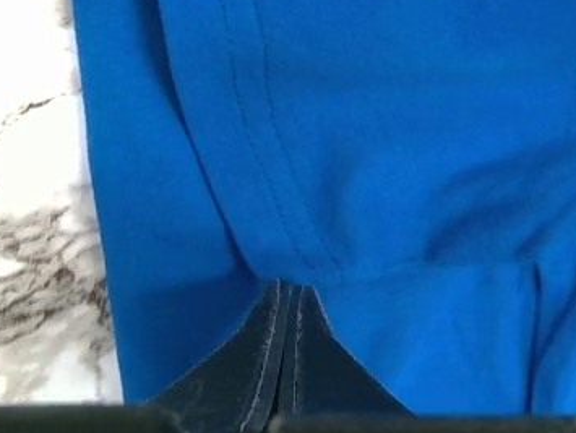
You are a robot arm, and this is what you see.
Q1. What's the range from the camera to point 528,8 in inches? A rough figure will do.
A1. About 6 inches.

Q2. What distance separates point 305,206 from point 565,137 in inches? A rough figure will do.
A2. About 3 inches.

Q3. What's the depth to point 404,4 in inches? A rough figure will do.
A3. About 6 inches.

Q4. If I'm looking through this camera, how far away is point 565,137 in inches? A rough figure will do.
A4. About 7 inches.

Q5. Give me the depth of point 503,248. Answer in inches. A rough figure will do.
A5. About 6 inches.

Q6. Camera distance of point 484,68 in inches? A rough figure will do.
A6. About 6 inches.

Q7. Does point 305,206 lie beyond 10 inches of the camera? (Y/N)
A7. N.

